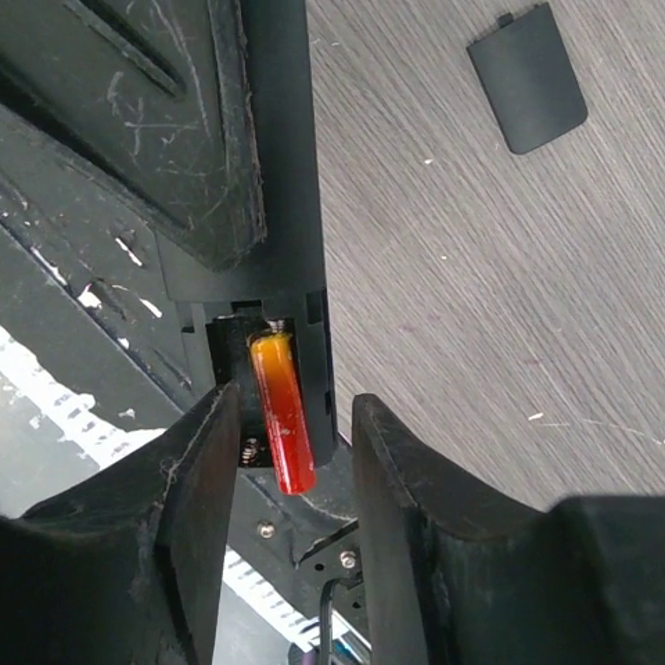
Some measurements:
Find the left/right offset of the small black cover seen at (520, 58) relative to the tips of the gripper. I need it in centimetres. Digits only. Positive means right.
+9.9
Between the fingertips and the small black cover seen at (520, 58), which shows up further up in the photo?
the small black cover seen at (520, 58)
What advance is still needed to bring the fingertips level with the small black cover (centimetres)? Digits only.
18.5
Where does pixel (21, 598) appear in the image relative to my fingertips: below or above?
below
